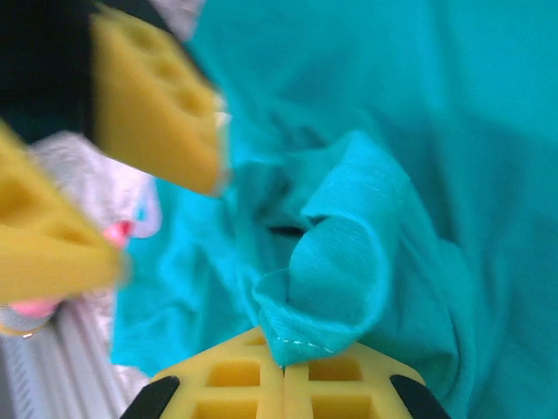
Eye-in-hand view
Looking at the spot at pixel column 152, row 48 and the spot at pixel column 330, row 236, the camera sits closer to the spot at pixel column 330, row 236.
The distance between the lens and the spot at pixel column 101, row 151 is 143 millimetres.
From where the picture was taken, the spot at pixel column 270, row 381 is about 62 millimetres away.
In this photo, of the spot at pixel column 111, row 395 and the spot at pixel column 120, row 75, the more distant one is the spot at pixel column 111, row 395.
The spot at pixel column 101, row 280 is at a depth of 83 millimetres.
